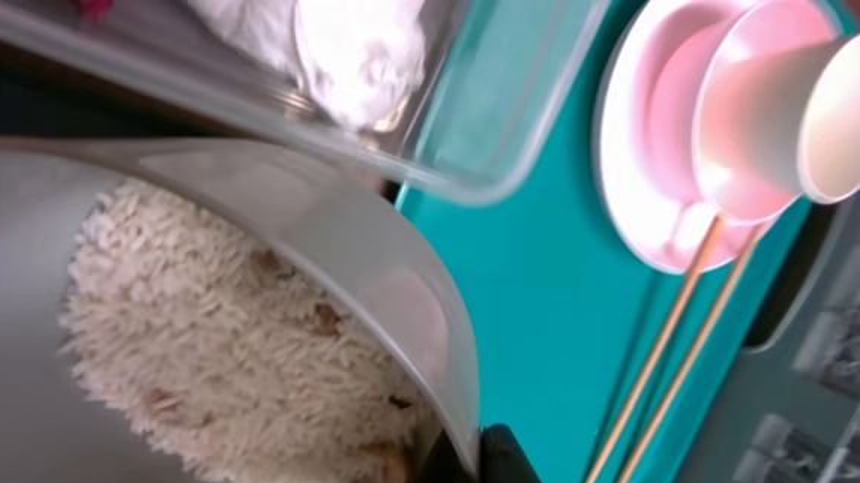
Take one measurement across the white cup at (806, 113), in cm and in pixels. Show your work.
Real size ≈ 7.6 cm
Opposite edges: (791, 51), (828, 203)
Apparent size = √((828 − 791)² + (203 − 51)²) = 156 px
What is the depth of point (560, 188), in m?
0.281
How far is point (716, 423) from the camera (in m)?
0.390
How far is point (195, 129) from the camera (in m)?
0.191
